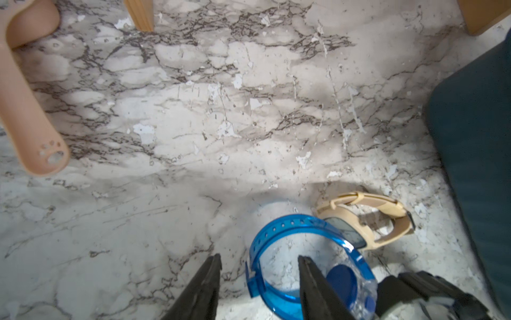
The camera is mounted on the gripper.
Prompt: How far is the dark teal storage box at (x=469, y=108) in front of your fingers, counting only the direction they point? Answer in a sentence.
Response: It's 3.2 inches.

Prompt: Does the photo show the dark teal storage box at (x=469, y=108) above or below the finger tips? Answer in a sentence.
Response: The dark teal storage box at (x=469, y=108) appears above the finger tips in the photo.

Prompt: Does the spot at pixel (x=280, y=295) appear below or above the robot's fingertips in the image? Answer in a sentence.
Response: In the image, the spot at pixel (x=280, y=295) is below the robot's fingertips.

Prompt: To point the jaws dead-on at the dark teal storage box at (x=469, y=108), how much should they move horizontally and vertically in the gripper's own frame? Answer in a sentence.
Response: You'd move 6.6 inches right and 2.4 inches up.

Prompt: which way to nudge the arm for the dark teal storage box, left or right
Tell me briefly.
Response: Right, that's it.

